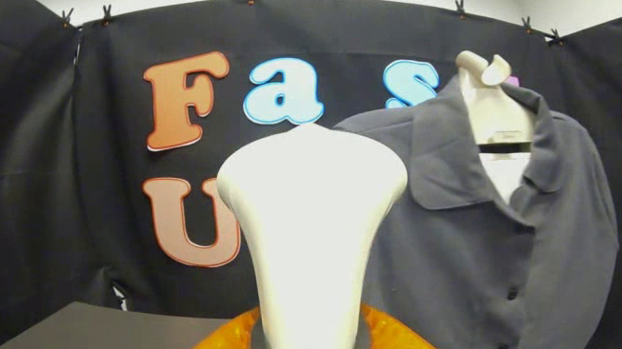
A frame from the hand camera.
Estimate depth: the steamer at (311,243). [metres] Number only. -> 0.112
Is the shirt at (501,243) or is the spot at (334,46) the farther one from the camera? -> spot at (334,46)
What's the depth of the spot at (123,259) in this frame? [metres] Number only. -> 0.970
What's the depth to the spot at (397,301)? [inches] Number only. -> 11.9
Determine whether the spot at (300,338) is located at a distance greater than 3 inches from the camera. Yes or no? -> Yes.
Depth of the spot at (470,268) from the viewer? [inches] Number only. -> 12.3
